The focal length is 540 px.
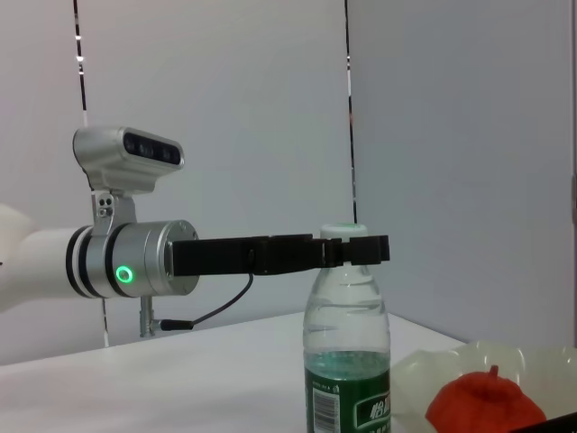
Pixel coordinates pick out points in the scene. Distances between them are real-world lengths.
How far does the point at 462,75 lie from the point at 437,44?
62mm

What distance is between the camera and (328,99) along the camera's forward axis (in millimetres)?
882

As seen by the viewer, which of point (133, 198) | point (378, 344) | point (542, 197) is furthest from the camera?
point (133, 198)

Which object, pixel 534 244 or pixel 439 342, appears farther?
pixel 439 342

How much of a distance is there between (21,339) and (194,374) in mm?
270

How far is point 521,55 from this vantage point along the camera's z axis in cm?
58.8

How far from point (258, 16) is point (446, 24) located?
11.49 inches

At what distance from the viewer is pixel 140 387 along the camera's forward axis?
23.84 inches

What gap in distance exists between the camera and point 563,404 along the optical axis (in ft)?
1.540

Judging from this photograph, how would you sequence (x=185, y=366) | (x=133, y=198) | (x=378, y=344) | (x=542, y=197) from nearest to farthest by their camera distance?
(x=378, y=344) → (x=542, y=197) → (x=185, y=366) → (x=133, y=198)

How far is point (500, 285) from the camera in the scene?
0.646 meters

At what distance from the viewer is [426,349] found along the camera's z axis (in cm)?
68.5

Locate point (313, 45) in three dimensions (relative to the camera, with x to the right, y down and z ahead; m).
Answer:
(0.030, -0.273, 0.867)

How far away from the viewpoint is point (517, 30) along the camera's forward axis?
59.0 centimetres

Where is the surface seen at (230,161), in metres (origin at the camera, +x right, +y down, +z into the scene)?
(-0.098, -0.085, 0.830)

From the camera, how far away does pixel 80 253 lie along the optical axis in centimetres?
39.2

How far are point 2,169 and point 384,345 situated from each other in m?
0.576

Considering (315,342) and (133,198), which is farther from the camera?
(133,198)

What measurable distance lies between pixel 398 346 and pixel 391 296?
0.154 metres

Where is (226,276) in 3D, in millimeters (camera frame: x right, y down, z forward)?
(-104, 90, 842)

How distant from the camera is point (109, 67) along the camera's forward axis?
0.757 meters

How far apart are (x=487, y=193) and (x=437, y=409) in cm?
31.6
